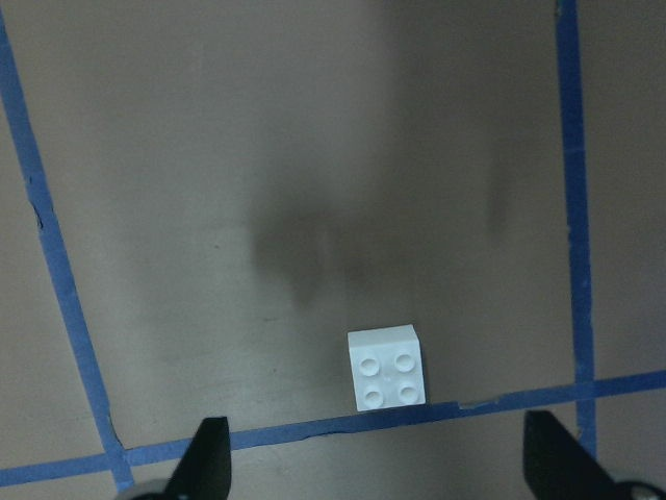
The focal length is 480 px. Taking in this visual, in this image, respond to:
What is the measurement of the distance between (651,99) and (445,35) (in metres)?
0.095

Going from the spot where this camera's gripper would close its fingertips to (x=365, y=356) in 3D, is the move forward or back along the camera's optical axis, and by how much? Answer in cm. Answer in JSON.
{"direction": "forward", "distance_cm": 5.2}

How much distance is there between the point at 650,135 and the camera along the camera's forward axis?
21.3 cm

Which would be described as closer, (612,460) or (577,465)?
(577,465)

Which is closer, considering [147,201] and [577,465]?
[577,465]

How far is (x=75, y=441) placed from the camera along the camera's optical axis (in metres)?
0.243

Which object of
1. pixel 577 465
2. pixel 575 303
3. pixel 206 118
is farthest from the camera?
pixel 575 303

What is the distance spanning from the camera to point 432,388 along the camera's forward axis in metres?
0.239

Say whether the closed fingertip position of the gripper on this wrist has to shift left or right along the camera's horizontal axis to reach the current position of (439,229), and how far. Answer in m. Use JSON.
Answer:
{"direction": "right", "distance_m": 0.035}

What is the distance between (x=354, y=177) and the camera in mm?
216

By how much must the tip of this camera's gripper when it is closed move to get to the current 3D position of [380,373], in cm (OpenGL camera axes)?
(0.8, 0.3, -5.6)

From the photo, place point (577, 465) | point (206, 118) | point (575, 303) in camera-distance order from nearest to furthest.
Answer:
point (577, 465), point (206, 118), point (575, 303)

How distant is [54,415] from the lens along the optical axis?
0.785 feet

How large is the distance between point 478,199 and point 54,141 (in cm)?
18.9

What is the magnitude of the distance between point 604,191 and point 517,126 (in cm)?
5.1

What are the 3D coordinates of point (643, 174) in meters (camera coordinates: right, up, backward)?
(0.139, 0.035, -0.217)

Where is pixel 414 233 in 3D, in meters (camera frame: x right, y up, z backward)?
(0.036, 0.008, -0.222)

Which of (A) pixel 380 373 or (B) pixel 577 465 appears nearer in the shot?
(B) pixel 577 465

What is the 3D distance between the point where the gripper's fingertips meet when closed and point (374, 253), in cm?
8.5

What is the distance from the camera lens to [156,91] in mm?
206

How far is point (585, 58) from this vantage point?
0.206 m

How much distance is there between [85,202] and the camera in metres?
0.216

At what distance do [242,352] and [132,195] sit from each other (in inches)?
3.50

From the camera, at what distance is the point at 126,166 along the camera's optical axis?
0.213 m

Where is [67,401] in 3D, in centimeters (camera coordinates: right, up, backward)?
(-13.3, -7.4, -23.8)

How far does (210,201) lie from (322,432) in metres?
0.127
